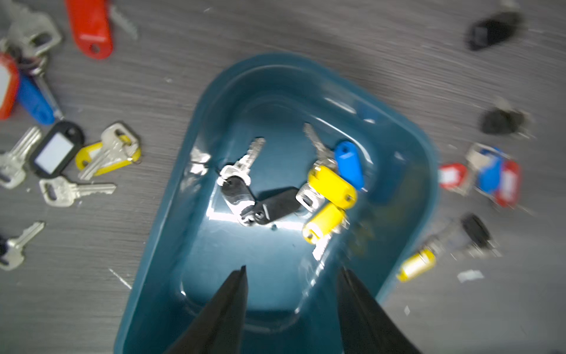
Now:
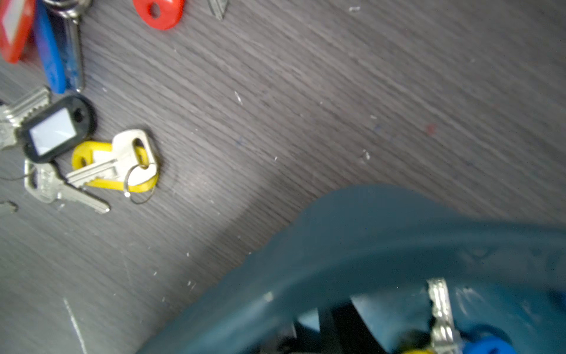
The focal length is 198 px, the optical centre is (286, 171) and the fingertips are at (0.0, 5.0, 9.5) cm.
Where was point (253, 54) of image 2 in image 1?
[165, 52]
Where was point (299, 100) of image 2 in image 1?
[202, 67]
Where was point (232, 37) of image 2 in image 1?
[149, 47]
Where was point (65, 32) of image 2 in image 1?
[37, 85]
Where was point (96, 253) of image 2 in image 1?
[119, 222]
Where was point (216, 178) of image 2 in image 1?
[176, 132]
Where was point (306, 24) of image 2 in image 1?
[187, 25]
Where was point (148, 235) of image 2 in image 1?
[150, 189]
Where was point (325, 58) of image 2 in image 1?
[204, 40]
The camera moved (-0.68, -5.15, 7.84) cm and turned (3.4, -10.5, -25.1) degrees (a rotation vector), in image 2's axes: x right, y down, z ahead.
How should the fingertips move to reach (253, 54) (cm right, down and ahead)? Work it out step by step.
In image 1: (165, 52)
Lens distortion: small, but non-square pixels can throw off triangulation
Depth ≈ 8.2 cm
Right of the camera ≈ -1.4 cm
Down from the camera ≈ -4.6 cm
Offset = (right, down, depth) − fingertips = (-1.4, -4.6, 8.2) − (0.0, 5.0, 9.5) = (-1.4, -9.6, -1.3) cm
Between the fingers? no
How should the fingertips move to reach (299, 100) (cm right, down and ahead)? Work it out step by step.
In image 1: (202, 67)
Lens distortion: small, but non-square pixels can throw off triangulation
Depth ≈ 8.3 cm
Right of the camera ≈ 0.5 cm
Down from the camera ≈ -2.8 cm
Offset = (right, down, depth) − fingertips = (0.5, -2.8, 8.3) − (0.0, 5.0, 9.5) = (0.5, -7.8, -1.2) cm
Between the fingers? no
